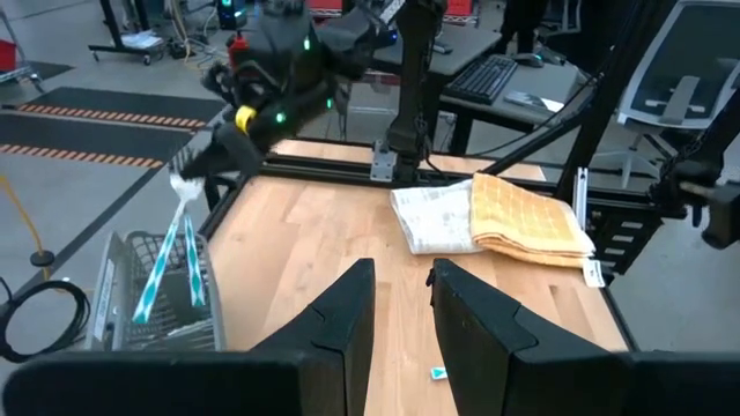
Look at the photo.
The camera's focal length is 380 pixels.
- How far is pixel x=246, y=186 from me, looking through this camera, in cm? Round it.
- 85 cm
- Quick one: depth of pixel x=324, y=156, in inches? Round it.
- 38 in
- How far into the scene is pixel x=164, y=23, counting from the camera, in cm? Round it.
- 418 cm
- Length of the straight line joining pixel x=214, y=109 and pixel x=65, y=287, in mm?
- 2021 mm
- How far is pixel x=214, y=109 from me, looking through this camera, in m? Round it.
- 3.02 m
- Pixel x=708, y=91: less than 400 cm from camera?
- yes
